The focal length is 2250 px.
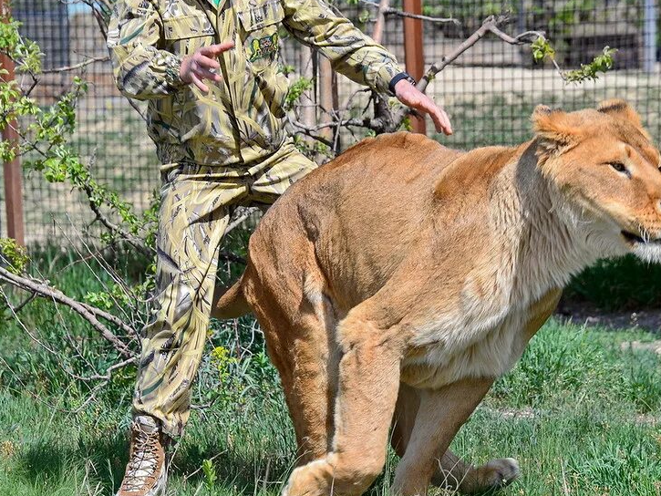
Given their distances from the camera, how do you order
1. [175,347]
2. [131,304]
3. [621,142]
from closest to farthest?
[621,142] < [175,347] < [131,304]

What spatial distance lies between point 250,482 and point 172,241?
1075 millimetres

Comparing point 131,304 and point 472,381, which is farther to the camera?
point 131,304

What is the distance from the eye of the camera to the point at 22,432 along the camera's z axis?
33.5ft

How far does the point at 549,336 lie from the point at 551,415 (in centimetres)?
217

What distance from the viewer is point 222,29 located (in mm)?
8634

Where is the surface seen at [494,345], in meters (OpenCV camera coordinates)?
(0.56, 0.33, 7.71)

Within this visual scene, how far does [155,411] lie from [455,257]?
5.22 ft

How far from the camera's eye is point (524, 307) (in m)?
7.61

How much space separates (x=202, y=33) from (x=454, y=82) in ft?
37.6

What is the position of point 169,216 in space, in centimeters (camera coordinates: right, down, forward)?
(-62, -12, 866)

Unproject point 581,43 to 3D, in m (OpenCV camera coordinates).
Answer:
(3.19, -2.60, 28.63)

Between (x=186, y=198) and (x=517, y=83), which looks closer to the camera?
(x=186, y=198)

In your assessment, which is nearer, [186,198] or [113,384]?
[186,198]

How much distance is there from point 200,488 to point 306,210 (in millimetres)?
1113

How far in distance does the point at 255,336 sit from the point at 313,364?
12.4 feet

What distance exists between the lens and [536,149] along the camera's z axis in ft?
24.7

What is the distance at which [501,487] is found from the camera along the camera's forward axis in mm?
8836

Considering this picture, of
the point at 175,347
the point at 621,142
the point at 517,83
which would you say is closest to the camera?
the point at 621,142

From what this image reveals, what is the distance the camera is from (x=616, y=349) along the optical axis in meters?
14.3

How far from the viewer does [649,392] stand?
11.8 meters

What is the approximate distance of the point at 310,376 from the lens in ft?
27.1

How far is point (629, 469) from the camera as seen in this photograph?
358 inches
